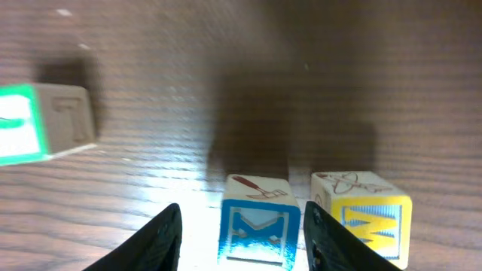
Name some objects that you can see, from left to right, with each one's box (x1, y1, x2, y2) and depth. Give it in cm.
- green letter block: [0, 84, 95, 166]; 9.2 cm
- blue letter block: [218, 175, 300, 270]; 9.2 cm
- yellow letter block: [311, 172, 412, 269]; 9.1 cm

